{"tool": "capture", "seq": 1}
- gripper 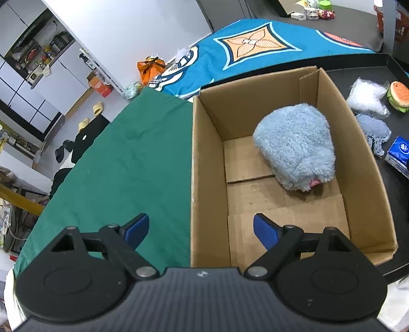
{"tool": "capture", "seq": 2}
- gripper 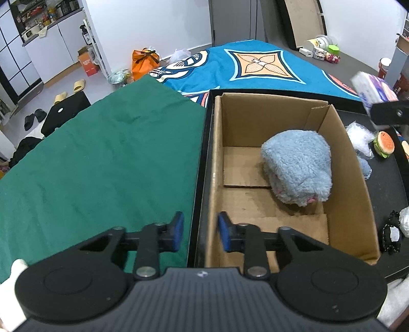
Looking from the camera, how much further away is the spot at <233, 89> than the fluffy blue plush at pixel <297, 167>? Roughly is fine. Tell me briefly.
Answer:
Roughly 0.16 m farther from the camera.
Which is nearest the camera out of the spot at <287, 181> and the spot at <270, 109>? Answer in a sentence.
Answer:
The spot at <287, 181> sits closer.
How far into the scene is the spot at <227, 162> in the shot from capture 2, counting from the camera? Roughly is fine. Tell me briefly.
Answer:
Depth: 0.27 m.
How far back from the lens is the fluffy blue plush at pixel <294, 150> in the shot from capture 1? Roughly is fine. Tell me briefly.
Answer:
Around 0.15 m.
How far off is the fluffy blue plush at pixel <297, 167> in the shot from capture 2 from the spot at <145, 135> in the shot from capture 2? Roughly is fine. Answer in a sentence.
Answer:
My estimate is 0.27 m.
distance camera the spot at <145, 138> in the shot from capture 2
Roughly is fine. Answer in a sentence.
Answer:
It's 0.33 m away.
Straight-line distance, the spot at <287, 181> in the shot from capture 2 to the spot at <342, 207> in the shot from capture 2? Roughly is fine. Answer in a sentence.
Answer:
My estimate is 0.08 m.
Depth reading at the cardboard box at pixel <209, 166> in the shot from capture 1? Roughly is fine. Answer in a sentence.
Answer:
It's about 0.20 m away.
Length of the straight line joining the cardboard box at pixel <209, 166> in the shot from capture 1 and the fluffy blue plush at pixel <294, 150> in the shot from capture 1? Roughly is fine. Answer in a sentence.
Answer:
My estimate is 0.09 m.
